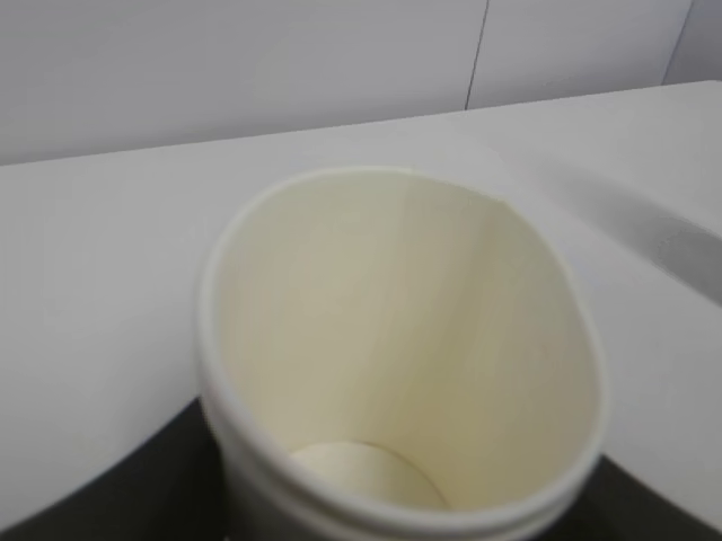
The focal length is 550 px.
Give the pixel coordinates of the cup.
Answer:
(395, 327)

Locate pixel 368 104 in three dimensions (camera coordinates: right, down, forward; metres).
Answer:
(0.005, -0.107, 0.402)

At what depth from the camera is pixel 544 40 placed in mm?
464

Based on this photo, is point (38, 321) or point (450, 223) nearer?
point (450, 223)

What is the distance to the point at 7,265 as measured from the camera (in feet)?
0.684

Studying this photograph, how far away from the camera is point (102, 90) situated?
0.979ft

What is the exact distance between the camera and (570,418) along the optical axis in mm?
92

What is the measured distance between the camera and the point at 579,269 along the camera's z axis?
25.0 cm

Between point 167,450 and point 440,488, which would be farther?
point 440,488

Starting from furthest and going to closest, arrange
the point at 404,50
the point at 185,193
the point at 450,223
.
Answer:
the point at 404,50 > the point at 185,193 > the point at 450,223

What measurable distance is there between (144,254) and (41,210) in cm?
6.0

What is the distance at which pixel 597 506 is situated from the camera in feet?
0.240

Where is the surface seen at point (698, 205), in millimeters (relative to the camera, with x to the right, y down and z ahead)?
(196, -27, 325)

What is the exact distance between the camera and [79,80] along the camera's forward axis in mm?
290

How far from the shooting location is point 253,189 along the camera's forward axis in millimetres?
283

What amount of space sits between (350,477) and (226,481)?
5.5 cm

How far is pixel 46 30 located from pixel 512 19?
0.323 m

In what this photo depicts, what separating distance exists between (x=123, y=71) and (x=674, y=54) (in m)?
0.563
